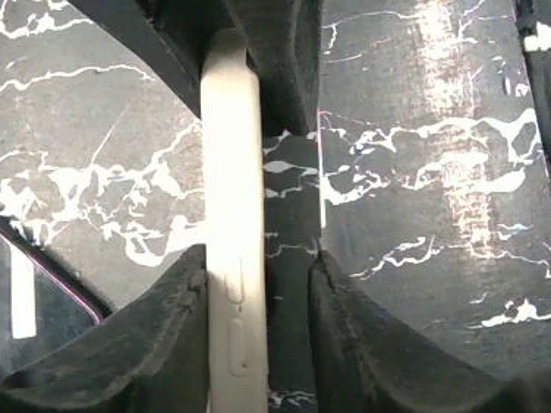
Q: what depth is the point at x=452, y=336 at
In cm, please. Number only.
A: 31.0
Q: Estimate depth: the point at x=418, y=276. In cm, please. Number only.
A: 31.3
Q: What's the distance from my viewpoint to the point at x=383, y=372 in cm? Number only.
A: 7.7
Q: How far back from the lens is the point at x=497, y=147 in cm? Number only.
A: 31.3
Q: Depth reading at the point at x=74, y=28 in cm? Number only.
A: 33.6
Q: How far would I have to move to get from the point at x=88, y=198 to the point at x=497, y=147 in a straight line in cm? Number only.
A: 20.9
